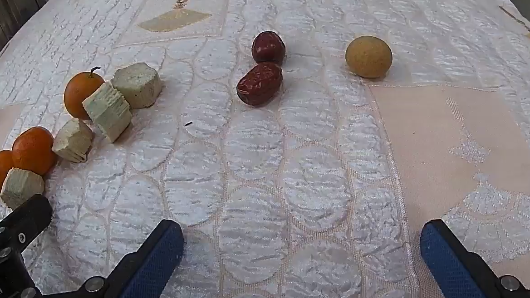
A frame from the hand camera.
Q1. how long the red date @ [262, 83] is? I need it in inches. Tell me briefly.
A1. Best guess, 1.1 inches.

